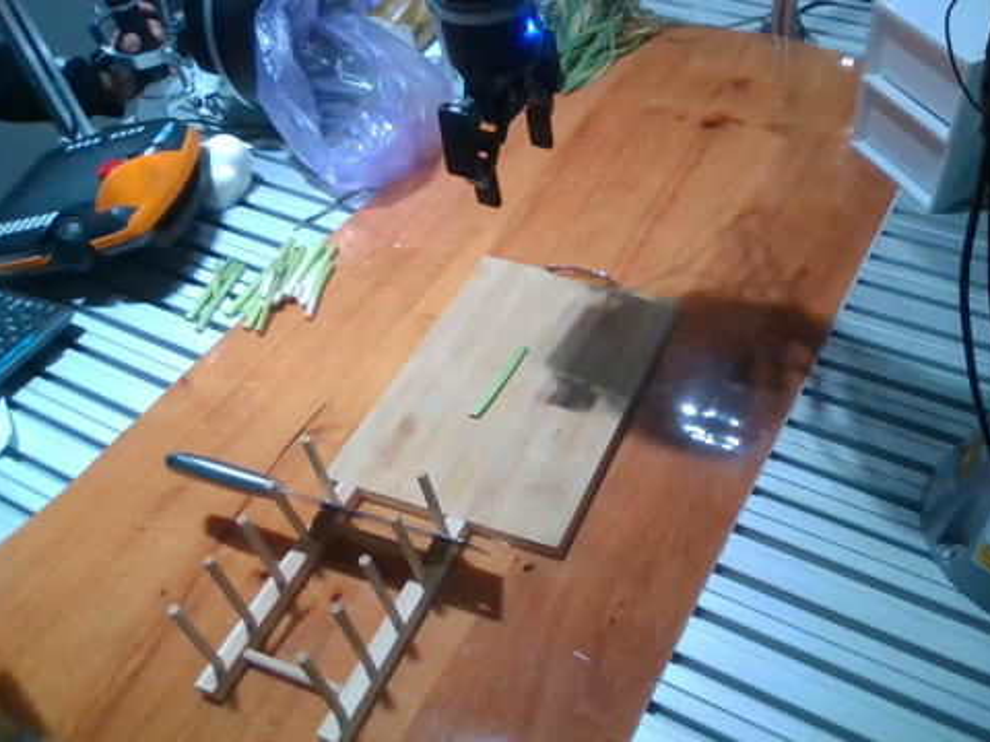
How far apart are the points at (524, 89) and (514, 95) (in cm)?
2.5
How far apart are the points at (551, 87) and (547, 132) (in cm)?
4.0
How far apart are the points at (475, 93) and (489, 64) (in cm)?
3.1
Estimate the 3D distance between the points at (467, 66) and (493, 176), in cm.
9.4
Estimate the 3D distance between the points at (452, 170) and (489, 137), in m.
0.040
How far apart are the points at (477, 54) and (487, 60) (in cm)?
0.9
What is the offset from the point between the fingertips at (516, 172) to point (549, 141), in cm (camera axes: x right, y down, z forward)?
2.8, -3.1, 1.6
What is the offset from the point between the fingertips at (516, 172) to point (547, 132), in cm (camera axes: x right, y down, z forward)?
2.7, -3.7, 1.0
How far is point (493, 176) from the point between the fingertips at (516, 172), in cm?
5.7
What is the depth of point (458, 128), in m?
0.733
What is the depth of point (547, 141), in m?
0.858
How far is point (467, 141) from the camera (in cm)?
73.7
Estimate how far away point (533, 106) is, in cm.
83.8
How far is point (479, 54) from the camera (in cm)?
71.5
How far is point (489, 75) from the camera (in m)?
0.729
